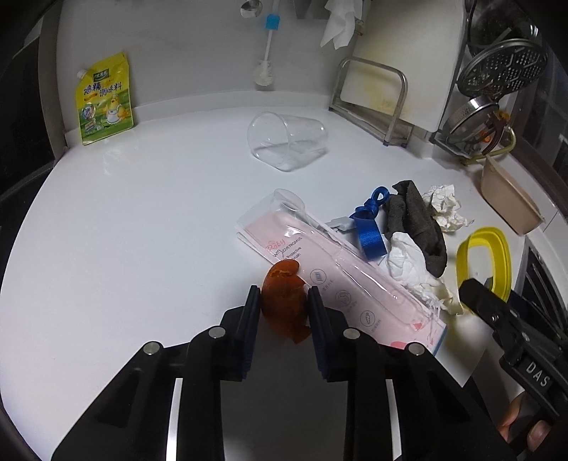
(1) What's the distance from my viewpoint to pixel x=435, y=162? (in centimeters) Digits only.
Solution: 40.6
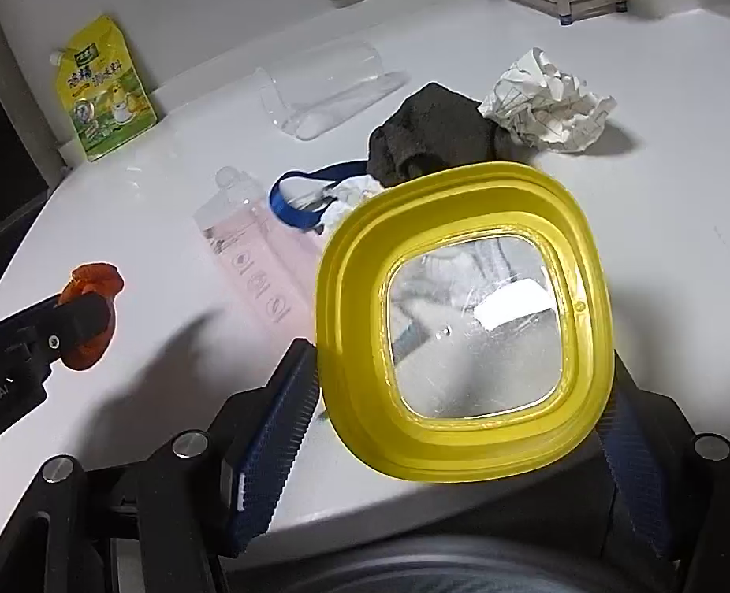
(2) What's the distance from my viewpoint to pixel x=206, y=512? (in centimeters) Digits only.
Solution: 7.2
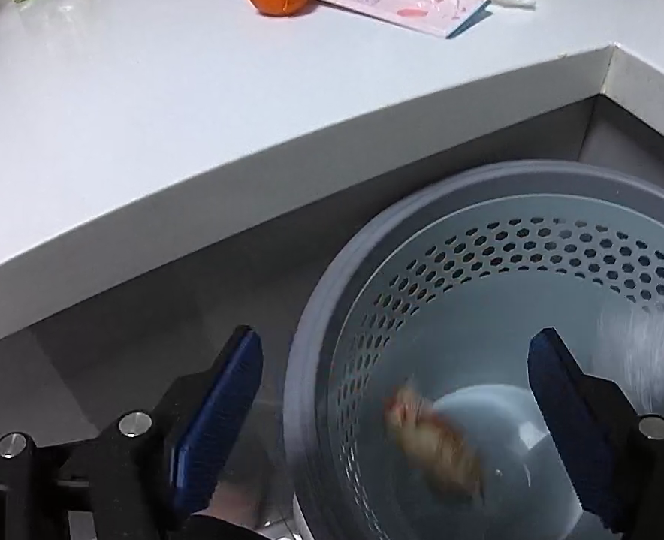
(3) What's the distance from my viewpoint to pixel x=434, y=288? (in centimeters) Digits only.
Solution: 28.8
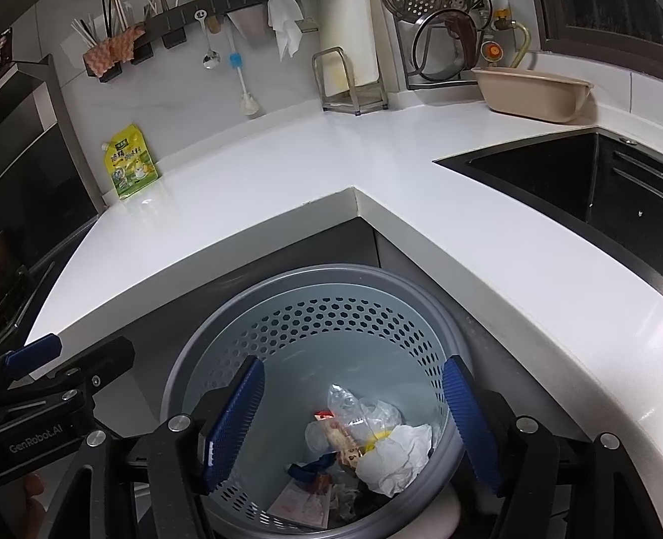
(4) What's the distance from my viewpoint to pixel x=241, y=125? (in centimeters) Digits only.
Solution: 73.7
